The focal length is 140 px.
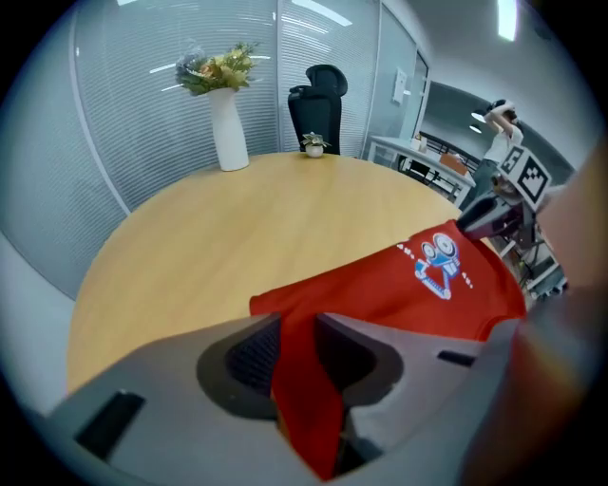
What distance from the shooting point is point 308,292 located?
0.12 metres

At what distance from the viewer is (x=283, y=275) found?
0.512ft

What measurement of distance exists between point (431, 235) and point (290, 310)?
0.703ft

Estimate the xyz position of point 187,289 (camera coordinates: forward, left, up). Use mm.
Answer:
(137, 134, -55)

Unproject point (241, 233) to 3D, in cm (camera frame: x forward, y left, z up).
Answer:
(20.1, 8.8, 1.5)

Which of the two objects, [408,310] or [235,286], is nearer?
[408,310]

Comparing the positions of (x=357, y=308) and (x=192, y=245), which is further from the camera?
(x=192, y=245)

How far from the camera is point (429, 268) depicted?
0.14 metres

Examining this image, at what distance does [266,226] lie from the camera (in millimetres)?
212

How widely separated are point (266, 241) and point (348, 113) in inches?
59.96

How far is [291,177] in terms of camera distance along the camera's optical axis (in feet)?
1.12

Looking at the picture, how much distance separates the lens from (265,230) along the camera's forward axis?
0.21m

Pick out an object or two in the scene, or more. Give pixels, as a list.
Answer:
- blurred forearm (570, 284)

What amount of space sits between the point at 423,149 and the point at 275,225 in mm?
1538

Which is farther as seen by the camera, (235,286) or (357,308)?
(235,286)

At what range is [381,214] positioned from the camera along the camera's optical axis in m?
0.24

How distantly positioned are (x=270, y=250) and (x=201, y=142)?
0.88 m

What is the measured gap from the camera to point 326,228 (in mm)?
211
